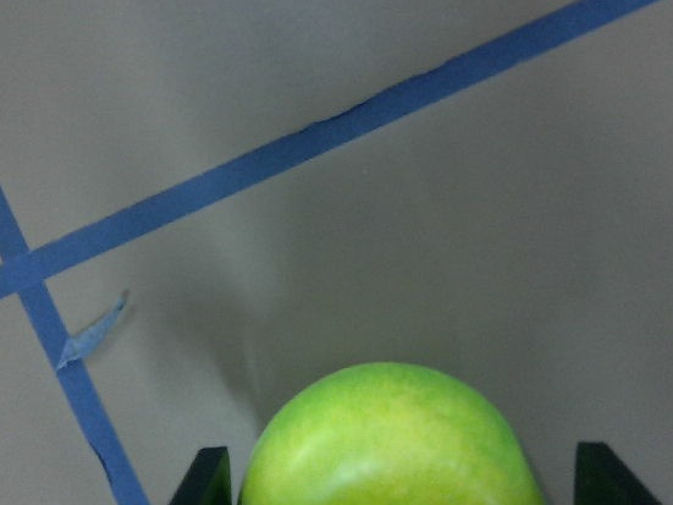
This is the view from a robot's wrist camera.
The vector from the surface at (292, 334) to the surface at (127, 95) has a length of 89mm.
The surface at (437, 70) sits 170mm from the camera.
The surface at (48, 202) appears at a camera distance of 180mm.
